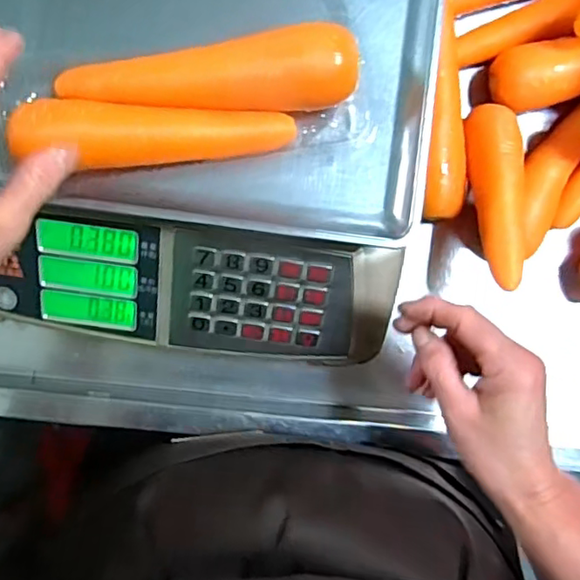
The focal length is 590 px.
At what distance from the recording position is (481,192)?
452 mm

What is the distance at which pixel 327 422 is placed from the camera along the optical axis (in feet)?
1.559

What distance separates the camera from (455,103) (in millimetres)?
464

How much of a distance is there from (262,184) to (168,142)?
7.0 cm

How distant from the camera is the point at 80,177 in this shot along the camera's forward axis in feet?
1.243

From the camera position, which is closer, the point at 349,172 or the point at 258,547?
the point at 258,547

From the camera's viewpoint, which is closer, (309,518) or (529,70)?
(309,518)

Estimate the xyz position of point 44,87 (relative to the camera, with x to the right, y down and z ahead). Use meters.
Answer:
(-0.163, -0.135, 0.384)

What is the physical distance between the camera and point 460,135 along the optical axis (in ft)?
1.530

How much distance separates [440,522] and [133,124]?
305 mm

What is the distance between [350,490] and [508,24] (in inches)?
15.53

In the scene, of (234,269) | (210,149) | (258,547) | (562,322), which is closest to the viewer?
(258,547)

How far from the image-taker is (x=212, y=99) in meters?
0.360

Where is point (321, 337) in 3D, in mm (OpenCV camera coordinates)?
(25, 34, 458)

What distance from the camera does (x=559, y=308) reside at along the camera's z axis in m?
0.751

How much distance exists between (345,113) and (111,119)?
6.07 inches

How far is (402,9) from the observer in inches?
15.56

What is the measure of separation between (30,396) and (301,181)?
0.905 feet

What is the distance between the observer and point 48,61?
1.255ft

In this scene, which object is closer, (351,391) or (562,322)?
(351,391)

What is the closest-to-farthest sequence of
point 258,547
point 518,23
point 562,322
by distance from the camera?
1. point 258,547
2. point 518,23
3. point 562,322

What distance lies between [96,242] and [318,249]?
0.164 metres

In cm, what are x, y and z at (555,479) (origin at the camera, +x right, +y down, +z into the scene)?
(15.8, 11.1, 36.4)
